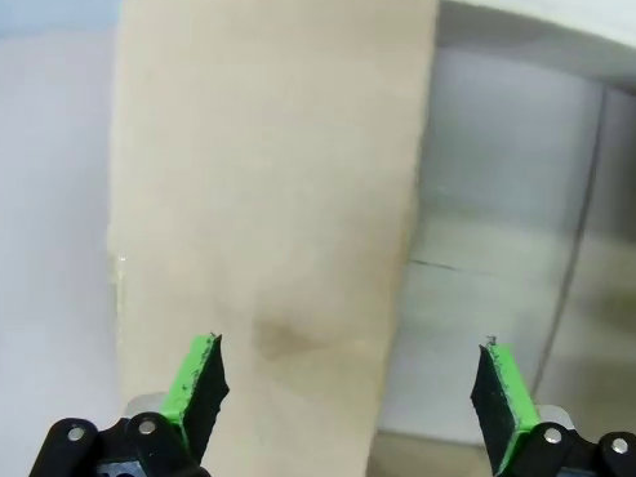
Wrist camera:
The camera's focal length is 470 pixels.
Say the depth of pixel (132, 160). 0.161 meters.
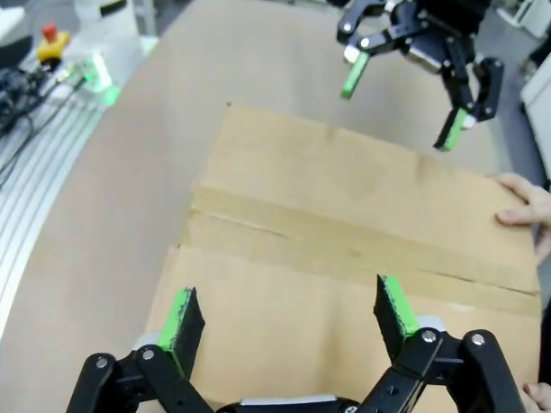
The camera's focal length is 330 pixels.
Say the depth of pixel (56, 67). 0.585 meters.
